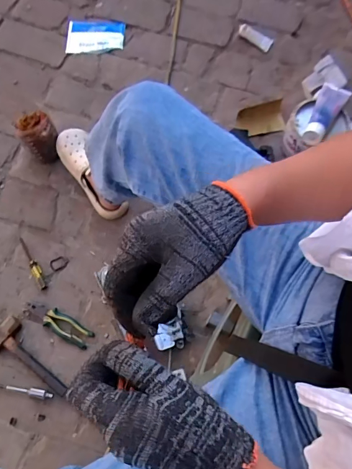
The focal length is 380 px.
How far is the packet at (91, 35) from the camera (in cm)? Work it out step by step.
Edge pixels: (66, 36), (125, 36)
Physical size across the line of sight: about 17.4 cm
Size in pixels = 125 - 66 = 59 px
Distance = focal length * physical size / size in pixels = 380 * 17.4 / 59 = 112.1 cm
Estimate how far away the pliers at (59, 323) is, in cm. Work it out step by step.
Edge pixels: (27, 303), (88, 340)
Physical size across the line of sight: about 17.6 cm
Size in pixels = sqrt((88 - 27)^2 + (340 - 303)^2) = 71 px
Distance = focal length * physical size / size in pixels = 380 * 17.6 / 71 = 94.2 cm
